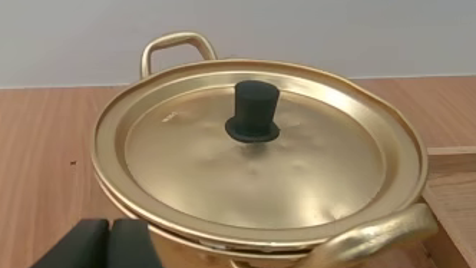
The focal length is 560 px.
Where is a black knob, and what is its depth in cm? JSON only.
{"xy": [253, 123], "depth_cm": 28.2}
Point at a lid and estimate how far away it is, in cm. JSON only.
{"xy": [234, 152], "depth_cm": 27.7}
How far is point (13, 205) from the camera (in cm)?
36.0
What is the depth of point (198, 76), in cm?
35.1
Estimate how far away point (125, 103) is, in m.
0.325
